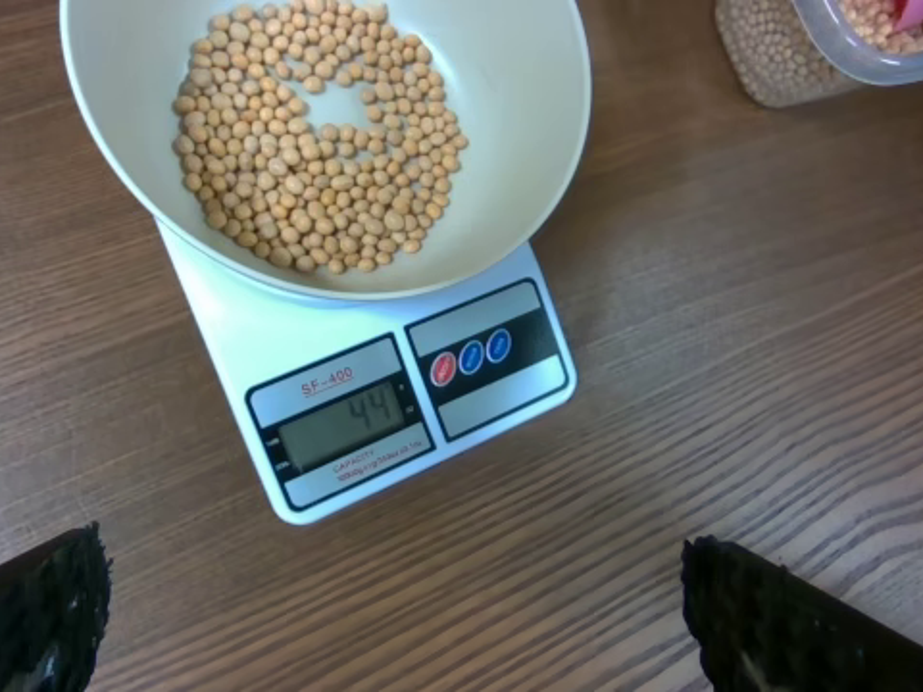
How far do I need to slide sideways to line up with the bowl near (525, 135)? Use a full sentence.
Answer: To line the gripper up with the bowl near (525, 135), it needs to move 4.4 cm to the right.
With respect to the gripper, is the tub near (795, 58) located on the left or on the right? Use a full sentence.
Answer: To center on the tub near (795, 58), the arm must translate right.
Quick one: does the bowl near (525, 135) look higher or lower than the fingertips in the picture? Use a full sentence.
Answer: The bowl near (525, 135) is higher in the picture.
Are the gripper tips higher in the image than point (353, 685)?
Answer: Yes.
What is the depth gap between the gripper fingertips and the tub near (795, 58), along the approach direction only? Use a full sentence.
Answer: The forward offset of the tub near (795, 58) from the gripper's fingertips along the tool axis is 28.3 cm.
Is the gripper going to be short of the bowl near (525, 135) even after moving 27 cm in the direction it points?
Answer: no
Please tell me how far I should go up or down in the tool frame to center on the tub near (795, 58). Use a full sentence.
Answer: The up/down move of the end effector in its own frame that lines it up with the tub near (795, 58) is 6.5 cm up.
